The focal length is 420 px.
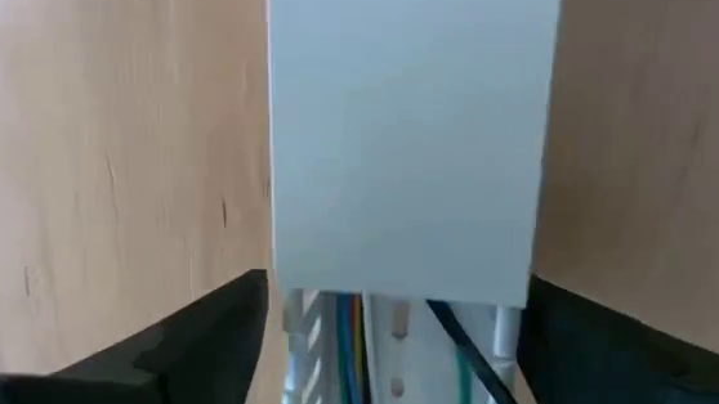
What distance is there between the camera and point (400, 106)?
7.4cm

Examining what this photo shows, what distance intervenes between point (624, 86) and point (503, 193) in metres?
0.067

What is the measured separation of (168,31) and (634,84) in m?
0.137

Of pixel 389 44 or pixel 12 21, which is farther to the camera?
pixel 12 21

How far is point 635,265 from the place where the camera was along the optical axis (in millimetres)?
123

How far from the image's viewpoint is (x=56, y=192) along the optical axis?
5.83 inches

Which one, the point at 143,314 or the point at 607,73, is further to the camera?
the point at 143,314

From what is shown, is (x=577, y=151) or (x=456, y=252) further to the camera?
(x=577, y=151)

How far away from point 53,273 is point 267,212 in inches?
3.68

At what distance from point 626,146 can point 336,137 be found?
0.289 ft

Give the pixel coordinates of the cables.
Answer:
(353,354)

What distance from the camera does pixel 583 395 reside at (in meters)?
0.075

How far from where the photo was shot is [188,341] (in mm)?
65

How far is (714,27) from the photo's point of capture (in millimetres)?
110

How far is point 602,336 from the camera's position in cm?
7.1

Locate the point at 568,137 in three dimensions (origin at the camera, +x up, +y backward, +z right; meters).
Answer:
(0.018, -0.119, 0.059)

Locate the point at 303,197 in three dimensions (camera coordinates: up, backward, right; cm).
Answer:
(0.1, -7.9, -1.1)

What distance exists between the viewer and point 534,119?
0.238ft
